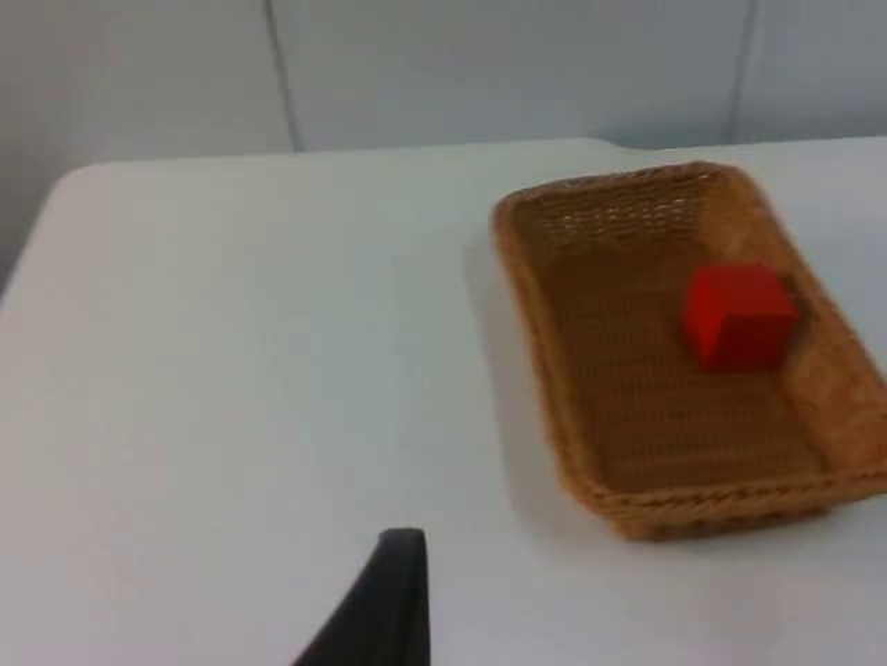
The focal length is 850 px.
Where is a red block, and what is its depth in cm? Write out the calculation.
Position in the image: (740, 318)
Edges: (682, 317), (798, 317)
Size in pixels = 798 - 682 = 116 px
Physical size ~ 7.6 cm
Depth = focal length * physical size / size in pixels = 850 * 7.6 / 116 = 55.7 cm
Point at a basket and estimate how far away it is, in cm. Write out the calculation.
Position in the image: (672, 450)
Edges: (539, 386), (835, 307)
Size in pixels = sqrt((835 - 539)**2 + (386 - 307)**2) = 306 px
Physical size ~ 19.0 cm
Depth = focal length * physical size / size in pixels = 850 * 19.0 / 306 = 52.8 cm
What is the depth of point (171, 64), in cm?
73.1
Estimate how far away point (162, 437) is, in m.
0.540
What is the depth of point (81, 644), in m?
0.442
